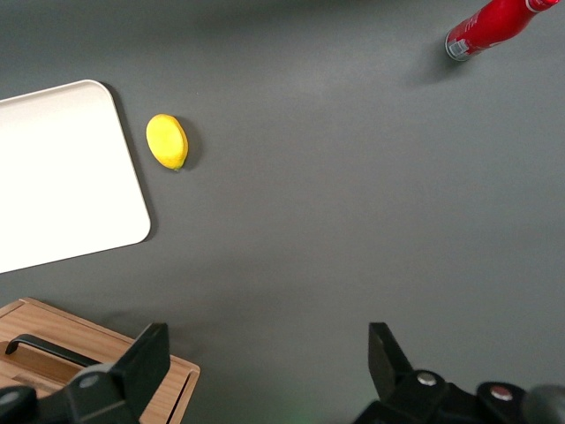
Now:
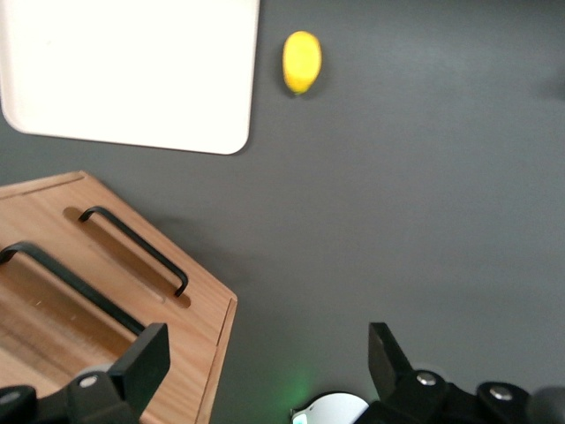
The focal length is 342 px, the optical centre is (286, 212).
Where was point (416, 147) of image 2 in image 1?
[309, 176]
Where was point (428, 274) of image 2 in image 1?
[374, 289]
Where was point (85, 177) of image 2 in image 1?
[25, 303]
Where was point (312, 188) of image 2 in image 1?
[227, 246]
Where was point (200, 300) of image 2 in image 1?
hidden
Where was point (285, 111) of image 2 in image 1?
[175, 186]
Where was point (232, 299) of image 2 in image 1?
[192, 372]
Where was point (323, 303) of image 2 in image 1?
[283, 348]
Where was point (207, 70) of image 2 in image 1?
[94, 175]
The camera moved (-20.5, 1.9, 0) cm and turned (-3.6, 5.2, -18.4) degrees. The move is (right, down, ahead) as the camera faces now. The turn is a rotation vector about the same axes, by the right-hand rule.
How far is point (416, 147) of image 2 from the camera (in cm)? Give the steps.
In image 1: (309, 176)
Lens distortion: small
Without the rotation = (309, 176) rotated by (3.6, -5.2, 18.4) degrees = (292, 159)
Shift in x = 292 - 416 = -124 px
Pixels from centre = 292 - 286 = 6 px
Depth = (focal length * move right - pixels from centre * move ahead) / shift = (342 * (-20.5) - 6 * 0) / (-124) = (-7011 - 0) / (-124) = -7011 / (-124) = 56.5 cm
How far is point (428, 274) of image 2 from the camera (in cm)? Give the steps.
In image 1: (374, 289)
Lens distortion: small
Without the rotation = (374, 289) rotated by (3.6, -5.2, 18.4) degrees = (317, 284)
Shift in x = 317 - 428 = -111 px
Pixels from centre = 317 - 286 = 31 px
Depth = (focal length * move right - pixels from centre * move ahead) / shift = (342 * (-20.5) - 31 * 0) / (-111) = (-7011 - 0) / (-111) = -7011 / (-111) = 63.2 cm
